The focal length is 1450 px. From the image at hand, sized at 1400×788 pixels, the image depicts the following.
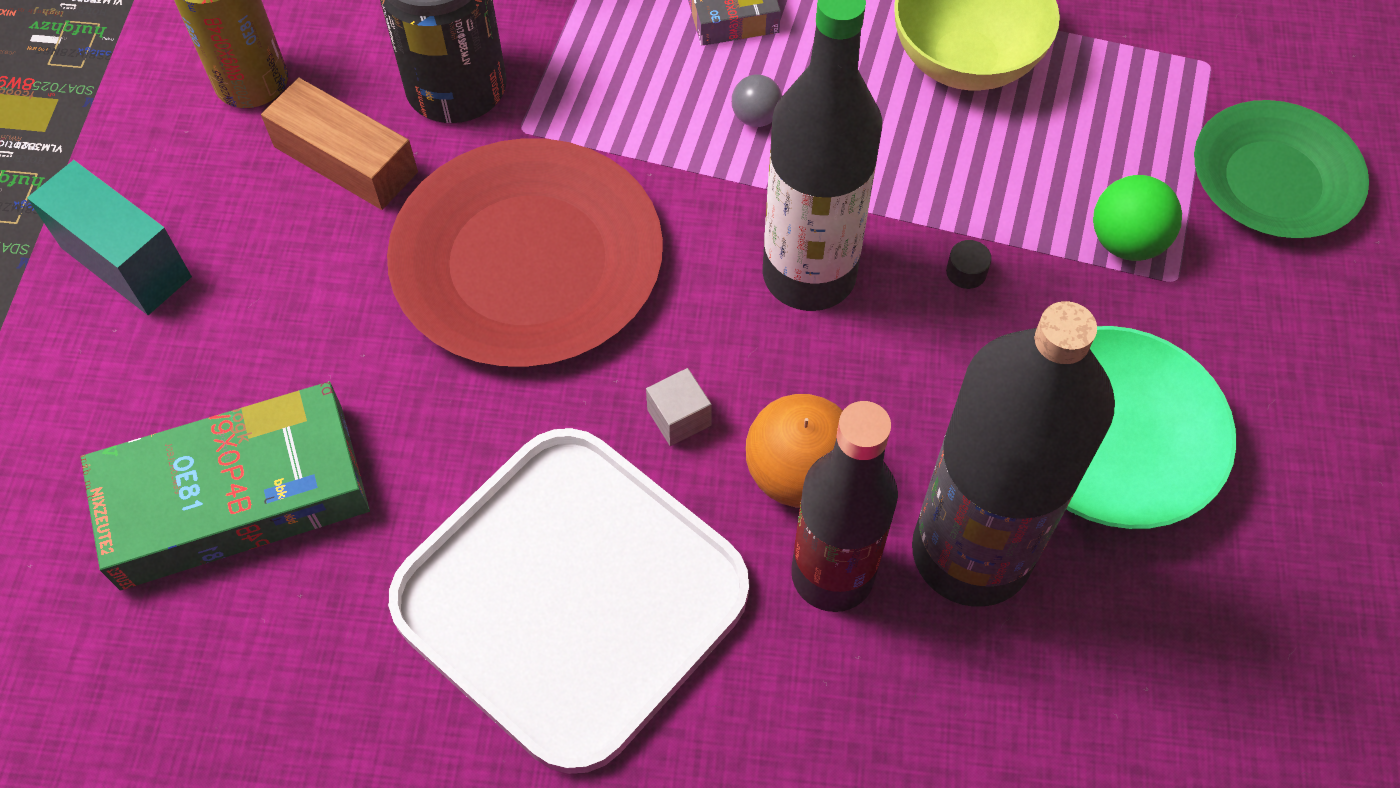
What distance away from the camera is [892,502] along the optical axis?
905 millimetres

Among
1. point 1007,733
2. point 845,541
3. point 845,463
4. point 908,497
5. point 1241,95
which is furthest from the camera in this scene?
point 1241,95

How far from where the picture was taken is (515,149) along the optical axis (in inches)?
47.15

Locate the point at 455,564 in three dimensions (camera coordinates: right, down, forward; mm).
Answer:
(-175, 122, 1038)

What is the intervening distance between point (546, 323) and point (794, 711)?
1.177 ft

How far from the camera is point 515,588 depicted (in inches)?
40.51

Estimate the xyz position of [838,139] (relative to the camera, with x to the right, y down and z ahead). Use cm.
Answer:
(9.3, -17.0, 96.8)

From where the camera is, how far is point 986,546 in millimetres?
933

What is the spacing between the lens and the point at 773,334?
1133mm

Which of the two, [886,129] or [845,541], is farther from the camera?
[886,129]

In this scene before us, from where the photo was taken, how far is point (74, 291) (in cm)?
115.3

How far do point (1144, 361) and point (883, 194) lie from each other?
252mm

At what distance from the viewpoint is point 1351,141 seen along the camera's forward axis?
119.7cm

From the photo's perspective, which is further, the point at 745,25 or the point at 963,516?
the point at 745,25

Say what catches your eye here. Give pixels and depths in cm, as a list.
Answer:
- bottle (1013, 457): 82.4 cm
- ball (1137, 217): 111.1 cm

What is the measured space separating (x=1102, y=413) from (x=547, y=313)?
476 millimetres

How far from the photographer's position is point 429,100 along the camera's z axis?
3.951 ft

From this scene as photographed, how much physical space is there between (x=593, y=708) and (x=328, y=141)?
51.0cm
